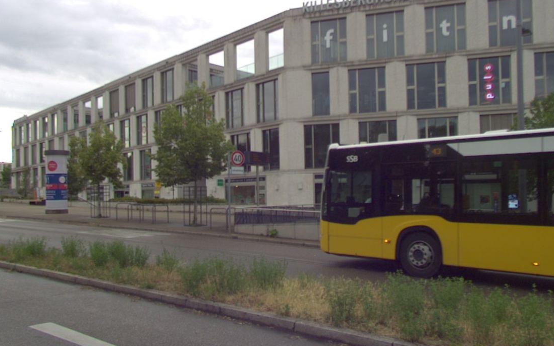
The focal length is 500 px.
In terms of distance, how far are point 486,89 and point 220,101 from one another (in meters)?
22.0

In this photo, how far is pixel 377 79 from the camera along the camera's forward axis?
38356 millimetres

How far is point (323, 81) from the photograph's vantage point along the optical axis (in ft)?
140

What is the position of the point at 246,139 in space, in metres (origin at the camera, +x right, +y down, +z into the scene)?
(-2.64, -2.80, 43.58)

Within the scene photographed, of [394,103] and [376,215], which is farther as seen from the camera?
[394,103]

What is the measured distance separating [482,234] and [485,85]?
29.8 m

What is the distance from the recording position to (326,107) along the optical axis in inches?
1555

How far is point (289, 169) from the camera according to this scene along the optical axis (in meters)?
39.4

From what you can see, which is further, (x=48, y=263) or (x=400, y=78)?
(x=400, y=78)

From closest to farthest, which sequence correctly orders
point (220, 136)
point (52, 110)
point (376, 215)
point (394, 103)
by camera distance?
point (376, 215), point (220, 136), point (394, 103), point (52, 110)

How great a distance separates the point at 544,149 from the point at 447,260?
2706mm

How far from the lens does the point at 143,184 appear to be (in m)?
56.0

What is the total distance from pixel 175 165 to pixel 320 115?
748 inches

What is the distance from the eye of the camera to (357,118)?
38.3 m

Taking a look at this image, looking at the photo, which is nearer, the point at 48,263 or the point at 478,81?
the point at 48,263

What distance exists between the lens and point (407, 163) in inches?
429

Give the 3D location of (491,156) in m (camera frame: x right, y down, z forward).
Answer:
(4.04, -0.30, 9.78)

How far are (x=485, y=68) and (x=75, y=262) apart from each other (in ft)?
112

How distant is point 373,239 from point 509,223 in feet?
9.53

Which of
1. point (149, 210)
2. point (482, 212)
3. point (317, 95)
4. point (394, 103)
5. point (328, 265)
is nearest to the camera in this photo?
point (482, 212)

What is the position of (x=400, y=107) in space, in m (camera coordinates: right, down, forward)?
(9.01, -4.64, 37.48)

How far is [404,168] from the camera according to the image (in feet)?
36.3

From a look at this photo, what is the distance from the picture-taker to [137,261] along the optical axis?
30.5 ft
